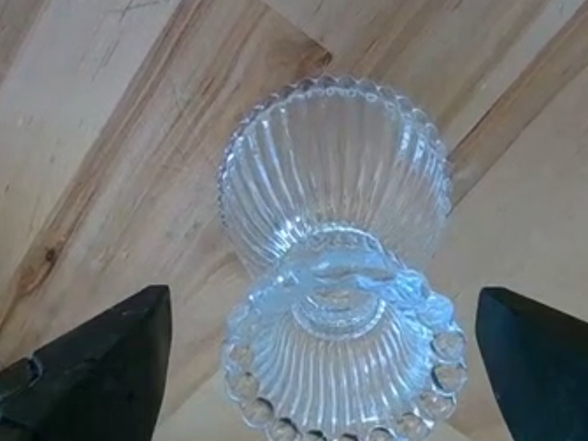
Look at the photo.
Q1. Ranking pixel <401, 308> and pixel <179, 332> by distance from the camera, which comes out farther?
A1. The farther one is pixel <179, 332>.

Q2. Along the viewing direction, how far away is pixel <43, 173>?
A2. Pixel <43, 173> sits about 17.7 centimeters away.

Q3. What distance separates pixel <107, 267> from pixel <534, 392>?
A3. Close to 14.2 centimeters.

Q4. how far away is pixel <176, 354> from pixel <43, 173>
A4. approx 7.6 centimeters

